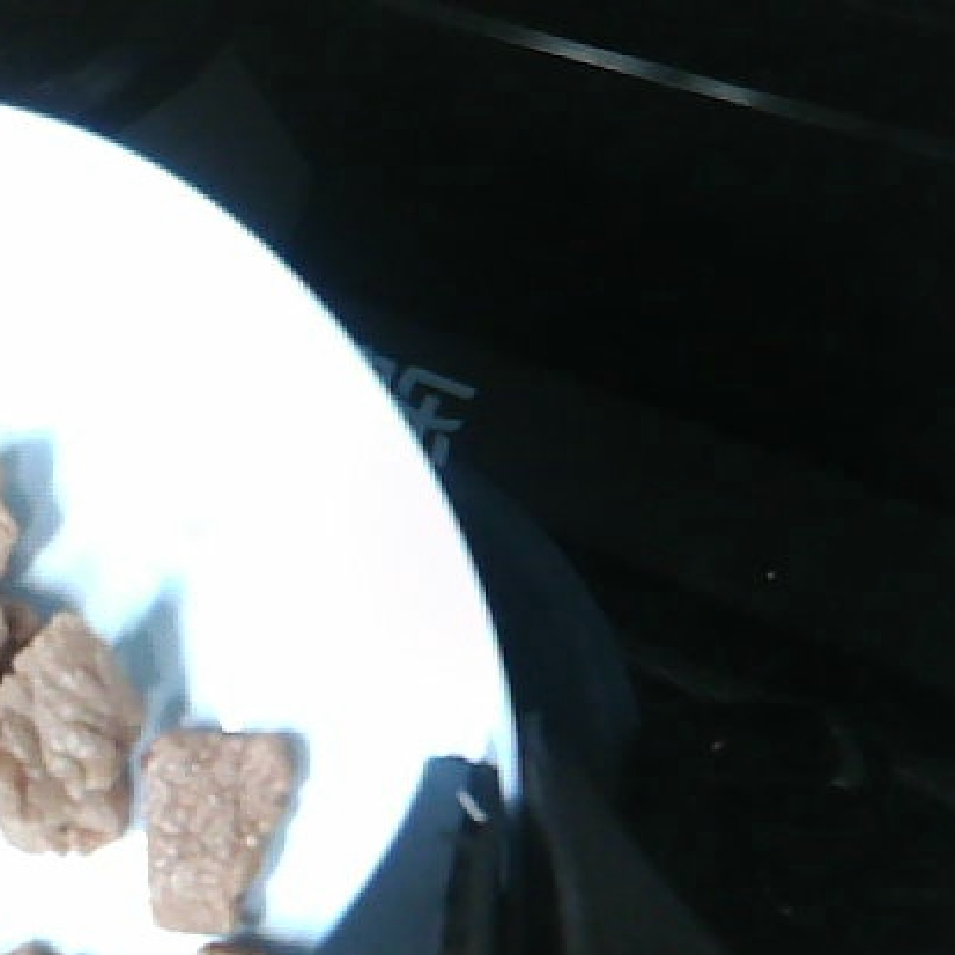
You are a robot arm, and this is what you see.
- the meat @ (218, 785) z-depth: 15 centimetres
